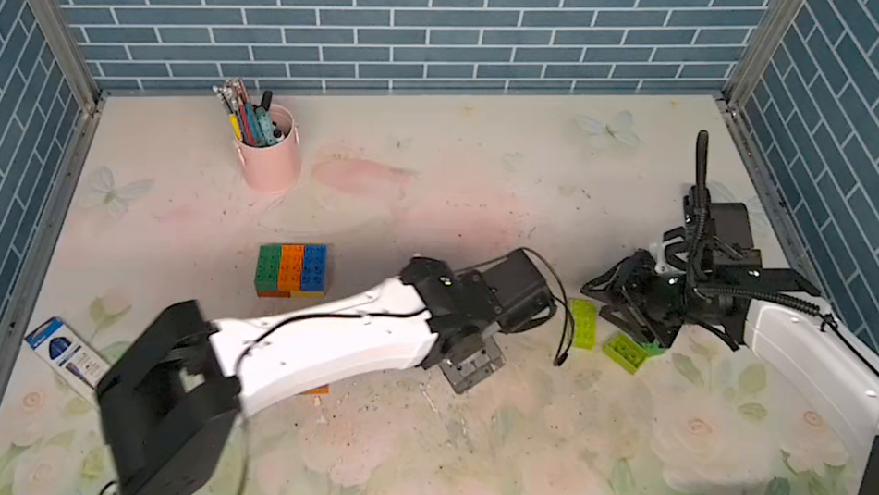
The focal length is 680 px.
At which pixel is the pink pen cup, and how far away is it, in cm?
(267, 142), 104.1 cm
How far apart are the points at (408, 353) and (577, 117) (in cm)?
77.6
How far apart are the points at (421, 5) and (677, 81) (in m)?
0.516
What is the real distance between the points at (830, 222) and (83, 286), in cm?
111.5
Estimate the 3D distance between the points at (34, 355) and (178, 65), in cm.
53.9
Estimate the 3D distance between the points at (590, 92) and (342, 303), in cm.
86.7
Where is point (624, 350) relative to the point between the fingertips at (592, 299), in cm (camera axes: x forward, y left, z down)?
3.1, -5.3, 7.5
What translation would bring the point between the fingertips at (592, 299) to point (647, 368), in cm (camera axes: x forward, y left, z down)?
3.3, -8.4, 10.0
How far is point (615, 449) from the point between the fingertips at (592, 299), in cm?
18.4
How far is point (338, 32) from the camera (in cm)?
116.7
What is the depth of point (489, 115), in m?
1.215
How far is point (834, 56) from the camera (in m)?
1.011
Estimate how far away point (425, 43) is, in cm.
119.4
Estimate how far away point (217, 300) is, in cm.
100.0
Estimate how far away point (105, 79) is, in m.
1.243
